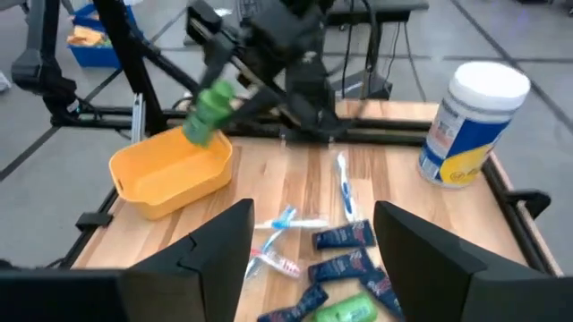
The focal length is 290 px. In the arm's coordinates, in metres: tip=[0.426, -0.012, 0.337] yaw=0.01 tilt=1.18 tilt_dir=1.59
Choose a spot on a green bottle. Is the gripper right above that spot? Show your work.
Green bottle: pixel (213, 108)
Spot straight below the gripper: below the picture
Offset right in the picture ≈ -0.092 m
Offset up in the picture ≈ 0.200 m
Picture right, in the arm's axes = (cos(yaw), sin(yaw)) = (cos(0.01), sin(0.01)) = (1.000, 0.010)
Picture up, in the arm's axes = (-sin(yaw), cos(yaw)) = (-0.010, 1.000)
Move = offset right × picture right + offset up × picture up = -0.092 × (1.000, 0.010) + 0.200 × (-0.010, 1.000) = (-0.094, 0.199) m
Target = tip + move = (0.426, -0.012) + (-0.094, 0.199) = (0.332, 0.187) m
Distance to move = √((-0.094)² + 0.199²) = 0.220 m
Lined up (within 0.02 m)? 0.220 ≥ 0.02, so no
